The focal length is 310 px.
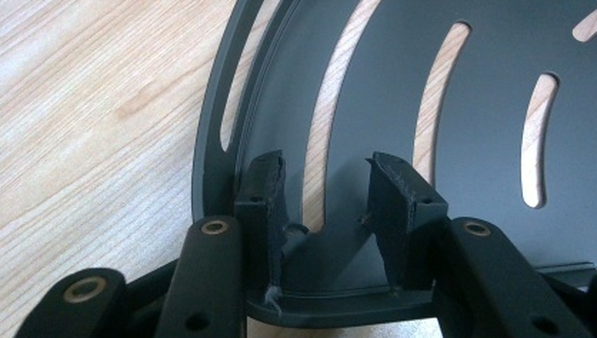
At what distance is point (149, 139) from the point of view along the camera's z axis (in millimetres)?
125

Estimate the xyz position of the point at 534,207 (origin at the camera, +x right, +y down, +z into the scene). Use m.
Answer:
(0.076, 0.012, 0.099)

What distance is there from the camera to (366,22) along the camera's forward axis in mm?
120

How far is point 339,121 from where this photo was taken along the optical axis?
0.349ft

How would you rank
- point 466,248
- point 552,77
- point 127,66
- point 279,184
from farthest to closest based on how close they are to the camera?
1. point 127,66
2. point 552,77
3. point 279,184
4. point 466,248

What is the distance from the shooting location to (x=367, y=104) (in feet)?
0.36

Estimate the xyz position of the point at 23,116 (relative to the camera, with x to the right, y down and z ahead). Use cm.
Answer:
(-11.6, -2.2, 12.9)

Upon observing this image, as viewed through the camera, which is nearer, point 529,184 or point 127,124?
point 529,184

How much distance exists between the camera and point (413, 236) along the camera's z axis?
0.229 feet

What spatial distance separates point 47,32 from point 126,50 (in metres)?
0.04

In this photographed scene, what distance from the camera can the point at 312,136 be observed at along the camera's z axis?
0.348 feet

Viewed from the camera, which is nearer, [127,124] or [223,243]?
[223,243]

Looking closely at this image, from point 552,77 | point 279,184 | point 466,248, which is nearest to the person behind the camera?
point 466,248

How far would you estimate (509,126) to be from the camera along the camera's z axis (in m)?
0.10

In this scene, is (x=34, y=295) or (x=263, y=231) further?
(x=34, y=295)

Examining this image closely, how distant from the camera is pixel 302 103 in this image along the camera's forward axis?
0.11m

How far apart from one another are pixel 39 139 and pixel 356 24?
5.39 inches

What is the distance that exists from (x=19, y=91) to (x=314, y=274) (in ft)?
0.48

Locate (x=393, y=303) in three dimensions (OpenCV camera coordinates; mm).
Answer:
(26, 37, 85)

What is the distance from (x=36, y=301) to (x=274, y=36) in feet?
0.42

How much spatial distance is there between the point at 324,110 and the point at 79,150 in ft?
0.33

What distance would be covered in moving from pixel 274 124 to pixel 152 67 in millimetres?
68

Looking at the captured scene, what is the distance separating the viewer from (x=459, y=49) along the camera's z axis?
11.6 centimetres
